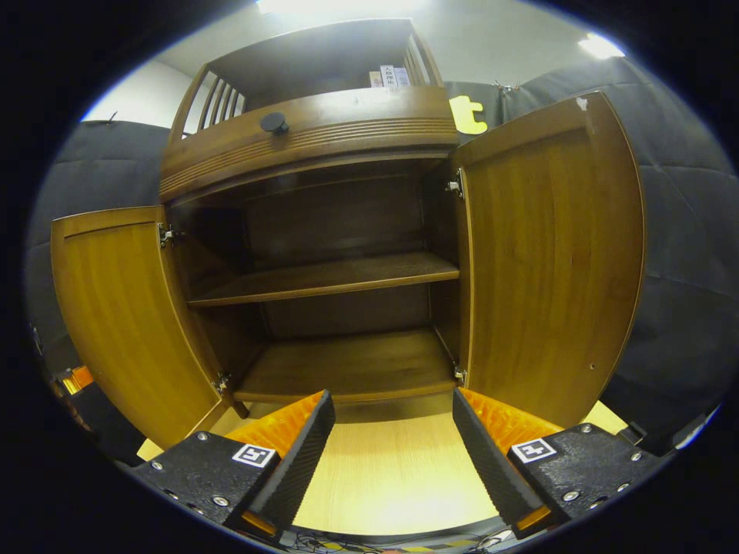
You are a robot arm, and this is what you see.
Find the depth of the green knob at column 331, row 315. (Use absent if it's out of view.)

absent

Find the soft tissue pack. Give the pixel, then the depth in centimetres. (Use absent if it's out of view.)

absent

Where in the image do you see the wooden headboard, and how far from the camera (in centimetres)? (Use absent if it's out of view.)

absent

Determine whether the brown wooden shoe cabinet at column 312, row 131 is positioned at a distance of less than 60 centimetres from the camera. Write 1 for yes and 0 for no. (Use absent if it's out of view.)

1

the depth at the round knob? (Use absent if it's out of view.)

roughly 28.0 centimetres

